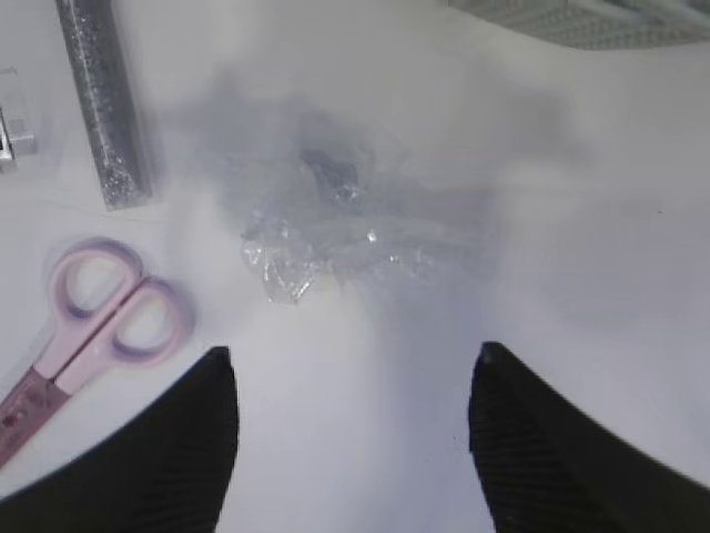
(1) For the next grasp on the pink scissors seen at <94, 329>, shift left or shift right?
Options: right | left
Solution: left
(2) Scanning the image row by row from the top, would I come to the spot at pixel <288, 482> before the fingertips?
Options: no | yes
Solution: no
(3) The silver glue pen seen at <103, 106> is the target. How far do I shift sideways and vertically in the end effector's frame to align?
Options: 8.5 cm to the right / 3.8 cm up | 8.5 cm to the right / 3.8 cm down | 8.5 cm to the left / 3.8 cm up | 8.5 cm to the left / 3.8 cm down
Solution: 8.5 cm to the left / 3.8 cm up
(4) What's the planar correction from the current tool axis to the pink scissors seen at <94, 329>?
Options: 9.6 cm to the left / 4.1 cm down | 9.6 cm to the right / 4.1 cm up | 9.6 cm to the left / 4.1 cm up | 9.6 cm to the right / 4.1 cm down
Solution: 9.6 cm to the left / 4.1 cm down
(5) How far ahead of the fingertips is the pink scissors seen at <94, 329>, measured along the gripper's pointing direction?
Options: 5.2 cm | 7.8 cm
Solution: 7.8 cm
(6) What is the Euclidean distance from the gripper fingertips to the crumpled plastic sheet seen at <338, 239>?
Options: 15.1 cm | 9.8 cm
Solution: 9.8 cm
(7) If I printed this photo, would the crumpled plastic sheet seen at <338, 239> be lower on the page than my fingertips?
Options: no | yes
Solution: no
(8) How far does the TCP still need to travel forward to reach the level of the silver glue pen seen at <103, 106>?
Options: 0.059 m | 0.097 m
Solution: 0.097 m
